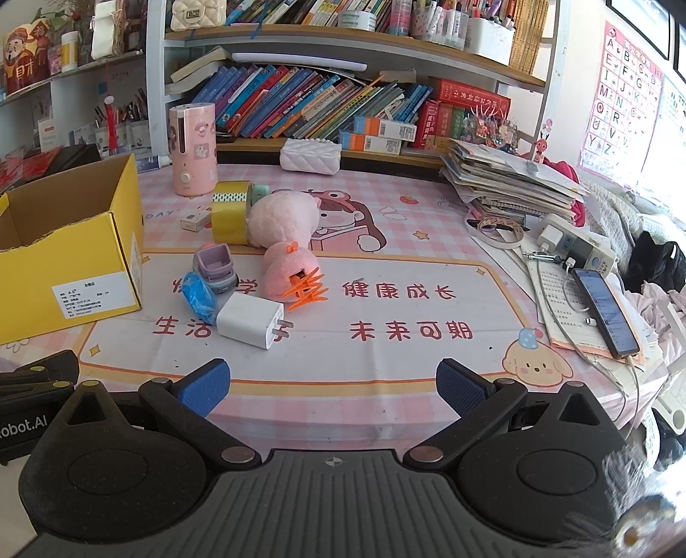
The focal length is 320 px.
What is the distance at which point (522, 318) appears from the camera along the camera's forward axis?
345mm

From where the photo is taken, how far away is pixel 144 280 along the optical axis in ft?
1.086

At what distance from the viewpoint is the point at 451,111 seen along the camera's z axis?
71.1cm

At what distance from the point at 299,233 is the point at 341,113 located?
0.470 metres

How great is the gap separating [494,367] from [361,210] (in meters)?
0.331

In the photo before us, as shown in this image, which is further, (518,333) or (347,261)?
(347,261)

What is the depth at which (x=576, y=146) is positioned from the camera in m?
0.870

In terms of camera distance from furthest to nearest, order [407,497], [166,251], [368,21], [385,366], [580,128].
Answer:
[580,128] > [368,21] > [166,251] > [385,366] > [407,497]

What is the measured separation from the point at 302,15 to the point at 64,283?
2.280ft

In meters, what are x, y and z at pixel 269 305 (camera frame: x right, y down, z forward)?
(-0.057, 0.018, 0.286)

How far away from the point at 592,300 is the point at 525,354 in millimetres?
171

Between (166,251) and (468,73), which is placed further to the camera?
(468,73)

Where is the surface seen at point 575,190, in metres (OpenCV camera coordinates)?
(0.479, -0.186, 0.474)

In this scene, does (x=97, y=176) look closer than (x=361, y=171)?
Yes

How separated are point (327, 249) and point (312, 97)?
457 mm

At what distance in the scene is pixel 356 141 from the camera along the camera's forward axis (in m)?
0.672

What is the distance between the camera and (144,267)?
1.147 ft

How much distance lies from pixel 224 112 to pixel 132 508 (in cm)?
80.4

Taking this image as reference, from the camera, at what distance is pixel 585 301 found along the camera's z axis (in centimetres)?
35.9

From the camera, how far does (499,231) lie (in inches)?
19.96

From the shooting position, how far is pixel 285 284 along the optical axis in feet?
0.992

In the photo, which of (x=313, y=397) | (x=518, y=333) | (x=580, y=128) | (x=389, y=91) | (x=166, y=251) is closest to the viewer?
(x=313, y=397)

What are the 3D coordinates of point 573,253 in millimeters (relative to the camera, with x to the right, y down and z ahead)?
(400, -53, 420)
